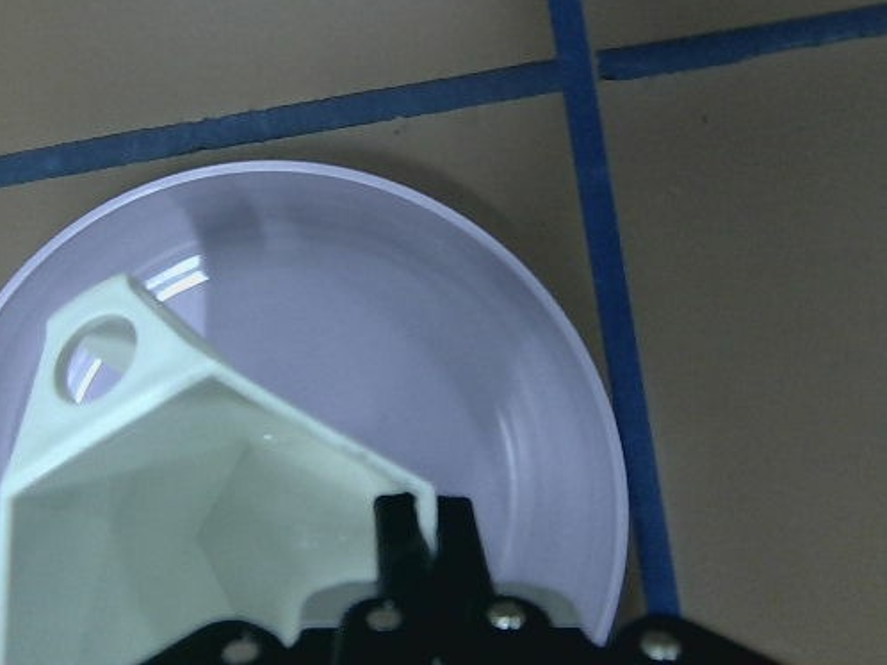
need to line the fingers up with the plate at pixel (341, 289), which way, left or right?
left
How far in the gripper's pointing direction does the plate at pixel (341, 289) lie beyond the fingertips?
0.096 m
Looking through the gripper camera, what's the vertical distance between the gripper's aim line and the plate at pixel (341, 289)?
up by 0.032 m
